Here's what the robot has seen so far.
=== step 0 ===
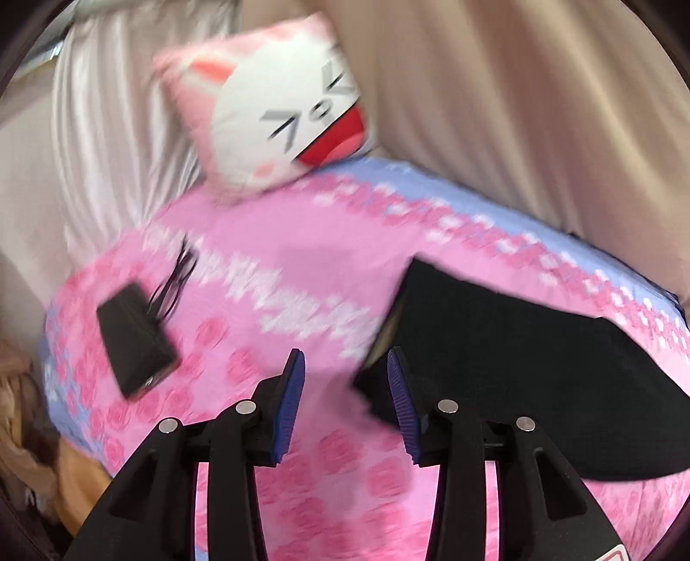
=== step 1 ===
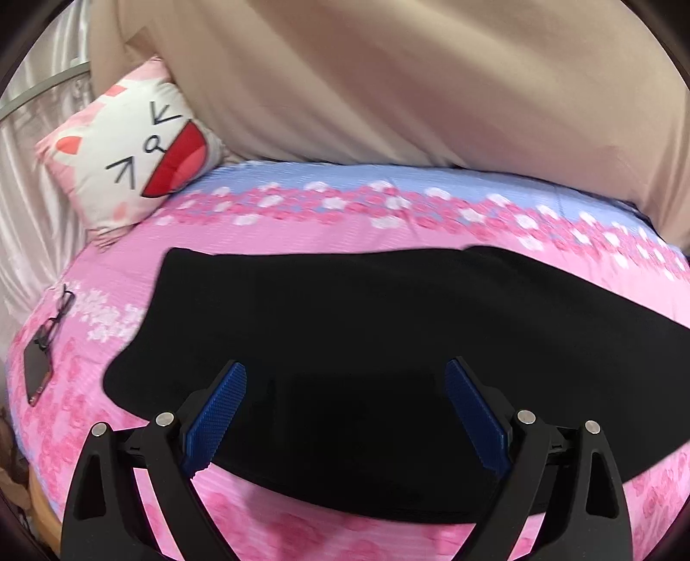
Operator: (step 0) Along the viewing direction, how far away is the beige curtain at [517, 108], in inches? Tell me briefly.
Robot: Somewhere near 11.9 in.
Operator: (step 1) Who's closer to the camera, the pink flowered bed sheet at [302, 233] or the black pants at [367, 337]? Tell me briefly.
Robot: The black pants is nearer.
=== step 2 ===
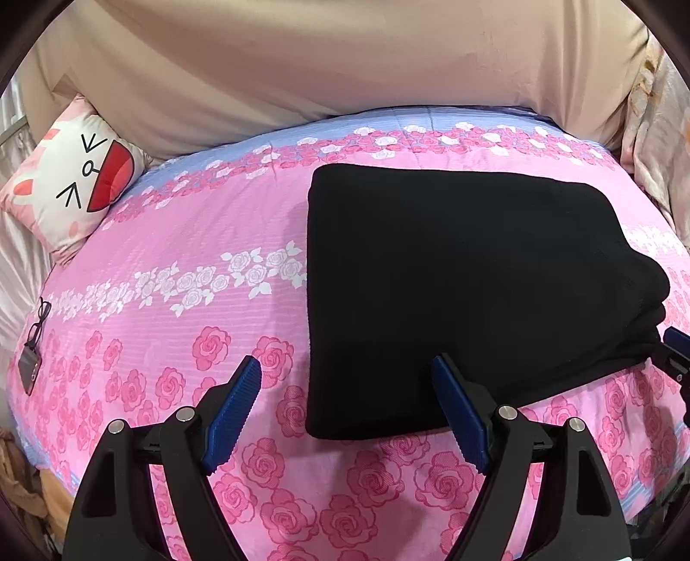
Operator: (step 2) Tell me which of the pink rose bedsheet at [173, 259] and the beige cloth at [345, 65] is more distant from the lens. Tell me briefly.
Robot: The beige cloth is further.
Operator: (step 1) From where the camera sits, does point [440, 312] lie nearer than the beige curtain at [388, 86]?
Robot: yes
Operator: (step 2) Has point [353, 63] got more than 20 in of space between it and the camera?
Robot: no
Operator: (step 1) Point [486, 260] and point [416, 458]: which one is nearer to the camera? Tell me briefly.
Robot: Looks like point [416, 458].
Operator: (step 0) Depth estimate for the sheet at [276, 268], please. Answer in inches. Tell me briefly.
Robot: Somewhere near 12.3 in.
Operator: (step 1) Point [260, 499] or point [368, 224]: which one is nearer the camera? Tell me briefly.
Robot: Point [260, 499].
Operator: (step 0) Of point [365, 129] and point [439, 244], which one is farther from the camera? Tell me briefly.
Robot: Point [365, 129] is deeper.
